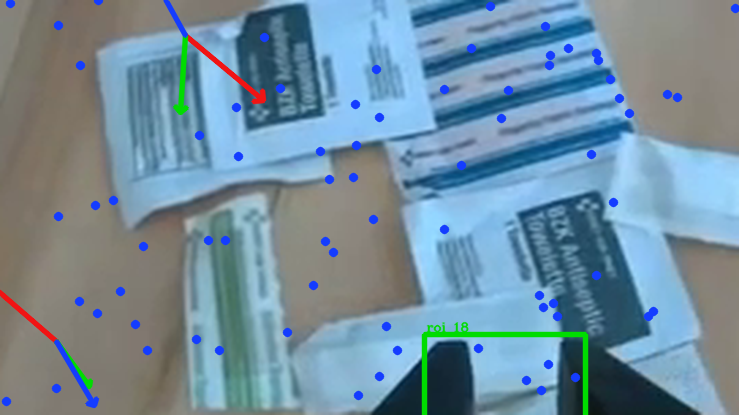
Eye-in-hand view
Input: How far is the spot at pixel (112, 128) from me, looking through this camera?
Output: About 9.3 in
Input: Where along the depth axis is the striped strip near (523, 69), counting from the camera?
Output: About 8.7 in
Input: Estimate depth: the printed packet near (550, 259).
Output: About 7.9 in
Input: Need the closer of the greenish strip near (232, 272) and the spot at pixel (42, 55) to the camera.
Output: The greenish strip near (232, 272)
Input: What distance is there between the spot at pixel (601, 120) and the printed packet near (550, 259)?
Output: About 1.5 in
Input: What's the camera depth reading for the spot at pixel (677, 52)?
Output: About 8.5 in
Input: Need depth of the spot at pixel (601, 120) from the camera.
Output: About 8.3 in
